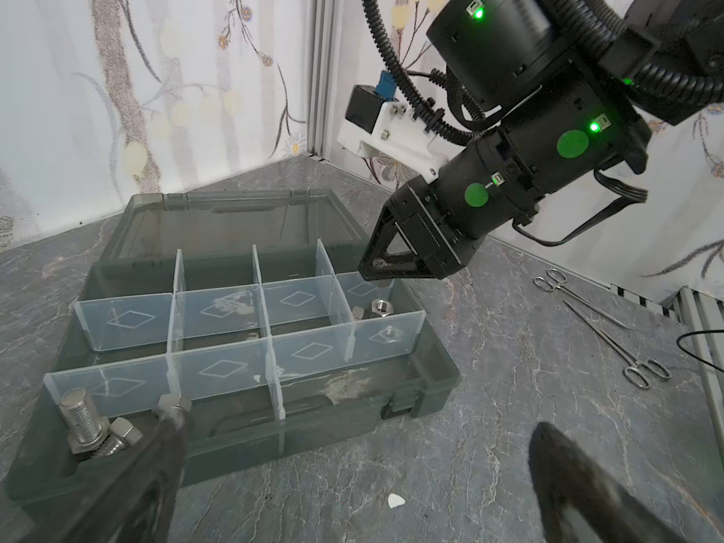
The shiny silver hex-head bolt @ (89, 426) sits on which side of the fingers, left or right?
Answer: left
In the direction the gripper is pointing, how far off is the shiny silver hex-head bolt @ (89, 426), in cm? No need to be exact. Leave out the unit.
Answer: 9
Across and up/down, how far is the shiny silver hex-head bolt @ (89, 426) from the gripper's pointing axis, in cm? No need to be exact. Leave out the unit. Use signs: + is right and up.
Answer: (-17, -12)
